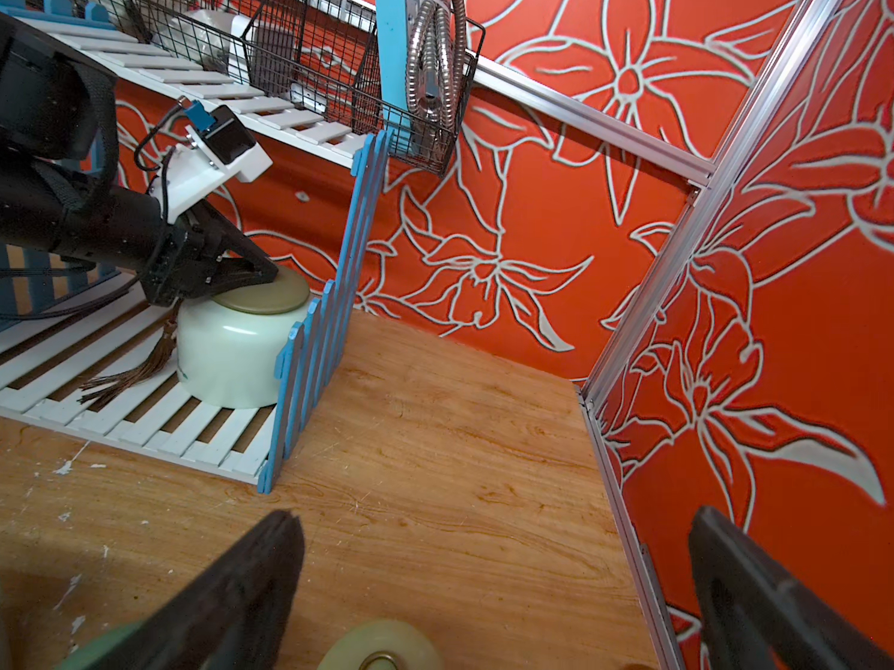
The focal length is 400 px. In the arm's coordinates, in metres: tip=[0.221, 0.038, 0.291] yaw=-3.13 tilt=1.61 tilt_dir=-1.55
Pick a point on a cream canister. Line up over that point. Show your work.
Cream canister: at (233, 356)
Spot straight below the gripper: below the image
Gap right in the image: about -0.191 m
Gap up in the image: about 0.263 m
Image right, in the arm's axes = (cos(yaw), sin(yaw)) = (cos(-3.13), sin(-3.13)) = (-1.000, -0.012)
Image up, in the arm's axes = (-sin(yaw), cos(yaw)) = (0.012, -1.000)
Move = gap right * image right + gap up * image up = -0.191 * (-1.000, -0.012) + 0.263 * (0.012, -1.000) = (0.194, -0.261) m
Goal = tip + move = (0.221, 0.038) + (0.194, -0.261) = (0.415, -0.223) m
Length of the move = sqrt(0.194^2 + (-0.261)^2) = 0.325 m
Lined up already (within 0.02 m)? 0.325 >= 0.02, so no
